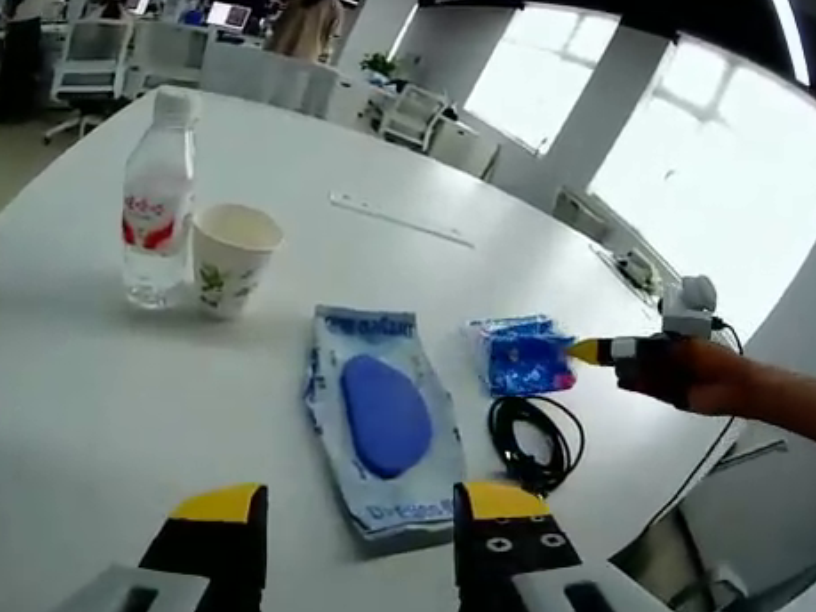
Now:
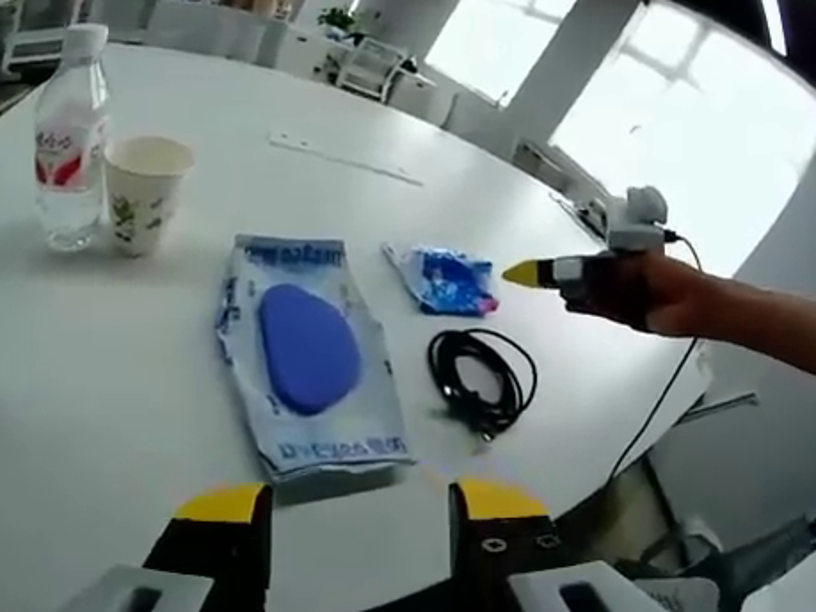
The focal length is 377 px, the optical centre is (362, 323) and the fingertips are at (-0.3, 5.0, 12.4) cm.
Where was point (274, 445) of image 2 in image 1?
[363, 507]
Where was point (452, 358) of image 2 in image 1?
[510, 423]
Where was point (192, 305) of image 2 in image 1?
[280, 373]
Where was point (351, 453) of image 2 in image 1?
[428, 513]
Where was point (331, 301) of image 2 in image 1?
[404, 371]
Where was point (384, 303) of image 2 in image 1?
[453, 373]
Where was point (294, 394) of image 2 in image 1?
[375, 458]
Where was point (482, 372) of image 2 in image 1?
[536, 436]
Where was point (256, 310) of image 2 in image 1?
[339, 379]
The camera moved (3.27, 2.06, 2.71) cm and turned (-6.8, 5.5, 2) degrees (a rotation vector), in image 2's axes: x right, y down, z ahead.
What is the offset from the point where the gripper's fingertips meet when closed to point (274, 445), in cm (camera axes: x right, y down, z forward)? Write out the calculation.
Same point in image 1: (363, 507)
Lens distortion: too large to triangulate
Depth by eye ≈ 20.2 cm
Right of the camera ≈ -5.0 cm
Down from the camera ≈ 6.9 cm
From the fingertips = (right, down, depth) - fingertips = (-5.0, 6.9, 20.2) - (-0.3, 5.0, 12.4) = (-4.7, 1.9, 7.8) cm
Would the fingertips close on that exact spot? no
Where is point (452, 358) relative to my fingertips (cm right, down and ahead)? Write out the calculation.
Same point in image 1: (510, 423)
Lens distortion: too large to triangulate
Depth by eye ≈ 33.6 cm
Right of the camera ≈ 8.2 cm
Down from the camera ≈ 3.2 cm
From the fingertips = (right, down, depth) - fingertips = (8.2, 3.2, 33.6) - (-0.3, 5.0, 12.4) = (8.5, -1.8, 21.2) cm
Would the fingertips close on that exact spot? no
